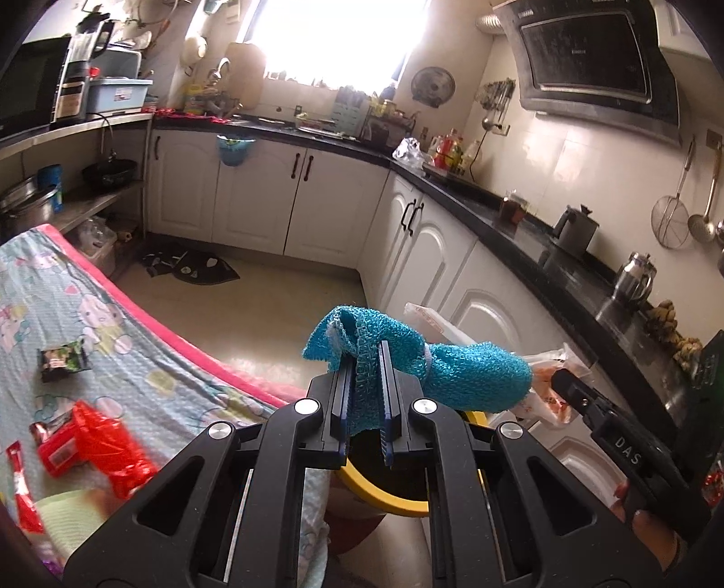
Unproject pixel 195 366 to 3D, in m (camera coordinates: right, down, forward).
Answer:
(-0.185, 0.087, 0.263)

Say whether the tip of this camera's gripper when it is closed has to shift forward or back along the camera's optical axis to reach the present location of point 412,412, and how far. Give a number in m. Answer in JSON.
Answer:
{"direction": "back", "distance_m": 0.057}

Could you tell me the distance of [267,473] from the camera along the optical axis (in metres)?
0.050

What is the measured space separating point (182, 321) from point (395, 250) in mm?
936

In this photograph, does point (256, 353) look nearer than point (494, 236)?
No

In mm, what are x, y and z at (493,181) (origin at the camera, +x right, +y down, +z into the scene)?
(735, -597, 1356)

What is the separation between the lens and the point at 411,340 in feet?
0.416

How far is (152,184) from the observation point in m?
1.096

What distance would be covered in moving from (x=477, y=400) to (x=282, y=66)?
2031mm

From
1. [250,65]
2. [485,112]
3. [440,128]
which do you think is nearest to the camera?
[250,65]

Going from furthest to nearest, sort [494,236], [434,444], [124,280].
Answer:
[124,280] → [494,236] → [434,444]

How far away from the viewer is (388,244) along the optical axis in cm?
118.0

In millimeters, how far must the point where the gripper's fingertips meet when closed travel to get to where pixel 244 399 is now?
191

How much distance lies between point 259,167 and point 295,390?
3.906 ft

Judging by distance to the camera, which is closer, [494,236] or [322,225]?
[494,236]

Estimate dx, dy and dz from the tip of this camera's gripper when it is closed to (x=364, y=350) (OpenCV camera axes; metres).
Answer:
(0.001, -0.010, -0.021)

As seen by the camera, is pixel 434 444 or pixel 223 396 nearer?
pixel 434 444

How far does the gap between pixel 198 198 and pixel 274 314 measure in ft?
2.396

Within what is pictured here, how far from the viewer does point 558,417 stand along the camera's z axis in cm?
15.3

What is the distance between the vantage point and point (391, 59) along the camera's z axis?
4.721ft

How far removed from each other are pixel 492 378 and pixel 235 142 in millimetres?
1251

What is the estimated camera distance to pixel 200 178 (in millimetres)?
1146

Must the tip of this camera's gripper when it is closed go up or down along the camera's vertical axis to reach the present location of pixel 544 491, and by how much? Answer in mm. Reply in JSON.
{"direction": "down", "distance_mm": 16}

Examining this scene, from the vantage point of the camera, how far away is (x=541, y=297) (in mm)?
386

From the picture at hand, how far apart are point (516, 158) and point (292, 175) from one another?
1147mm

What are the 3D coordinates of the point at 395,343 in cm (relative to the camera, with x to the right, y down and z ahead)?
(1.5, 2.5, 12.1)

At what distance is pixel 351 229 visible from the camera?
1.440 m
